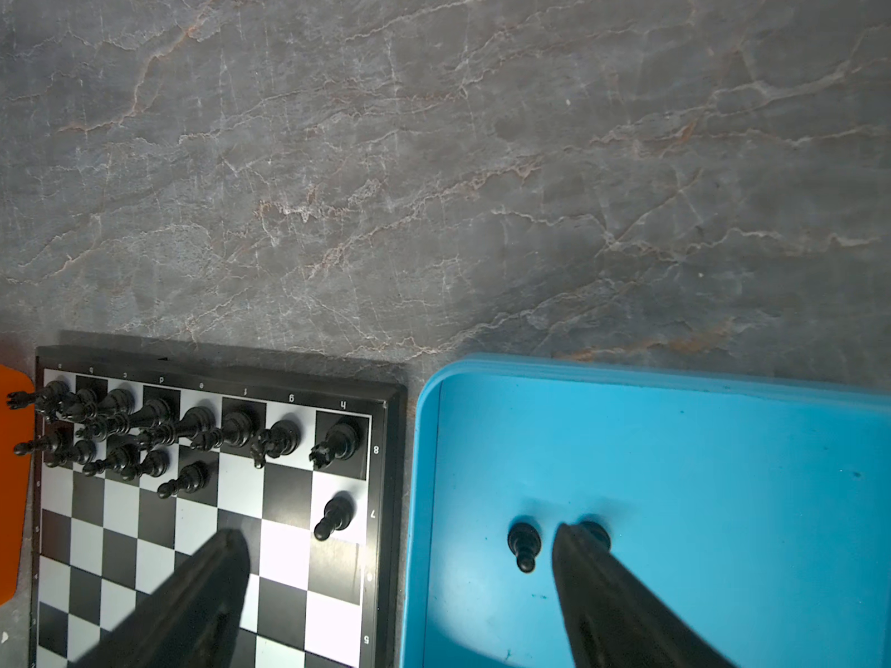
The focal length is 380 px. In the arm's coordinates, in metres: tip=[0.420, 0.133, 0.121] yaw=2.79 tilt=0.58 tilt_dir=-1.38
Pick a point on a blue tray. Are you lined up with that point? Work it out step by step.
Blue tray: pixel (686, 462)
Where the gripper would land: (459, 439)
Offset right in the image ≈ 0.100 m
Offset up in the image ≈ -0.003 m
Image right, in the arm's axes = (cos(yaw), sin(yaw)) = (cos(2.79), sin(2.79)) = (-0.939, 0.344)
Image up, in the arm's axes = (-sin(yaw), cos(yaw)) = (-0.344, -0.939)
Move = offset right × image right + offset up × image up = 0.100 × (-0.939, 0.344) + (-0.003) × (-0.344, -0.939) = (-0.093, 0.037) m
Goal = tip + move = (0.420, 0.133) + (-0.093, 0.037) = (0.327, 0.170) m
Distance to move = √((-0.093)² + 0.037²) = 0.100 m
Lined up (within 0.02 m)? 0.100 ≥ 0.02, so no
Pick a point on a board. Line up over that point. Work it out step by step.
Board: pixel (281, 578)
Where the gripper would land: (459, 439)
Offset right in the image ≈ -0.099 m
Offset up in the image ≈ -0.077 m
Image right, in the arm's axes = (cos(yaw), sin(yaw)) = (cos(2.79), sin(2.79)) = (-0.939, 0.344)
Image up, in the arm's axes = (-sin(yaw), cos(yaw)) = (-0.344, -0.939)
Move = offset right × image right + offset up × image up = -0.099 × (-0.939, 0.344) + (-0.077) × (-0.344, -0.939) = (0.119, 0.038) m
Goal = tip + move = (0.420, 0.133) + (0.119, 0.038) = (0.539, 0.171) m
Distance to move = √(0.119² + 0.038²) = 0.125 m
Already lined up (within 0.02 m)? 0.125 ≥ 0.02, so no
